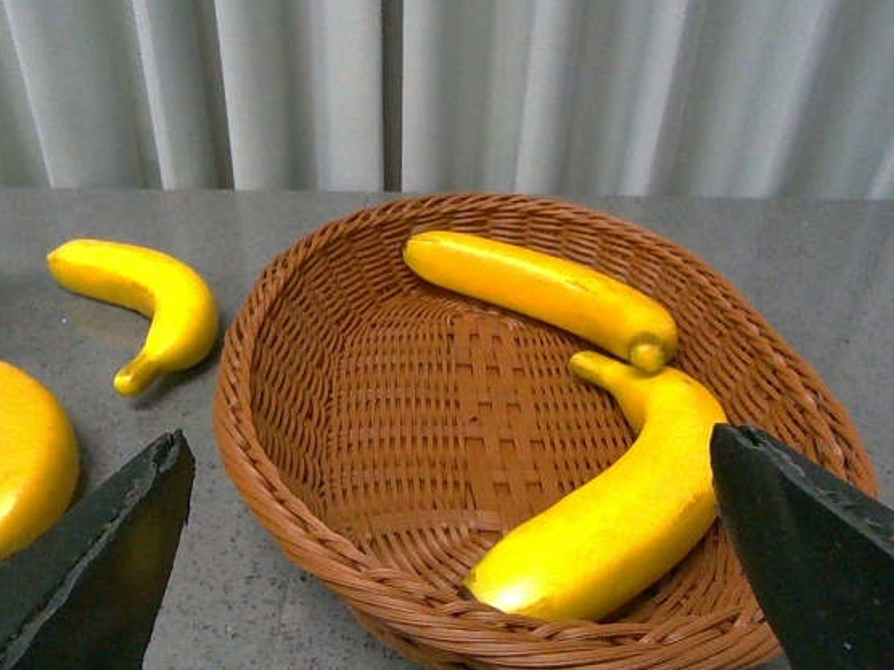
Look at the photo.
Input: Exercise: find the lateral displacement from the fingertips to the bent banana at (x=549, y=288).
Output: Right by 9.1 cm
Input: How far would my fingertips travel in a straight line to get to the basket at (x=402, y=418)?
Output: Roughly 22.8 cm
Input: Along the line the hand is pointing, how far ahead of the fingertips does the bent banana at (x=549, y=288) lie?
Output: Roughly 25.7 cm
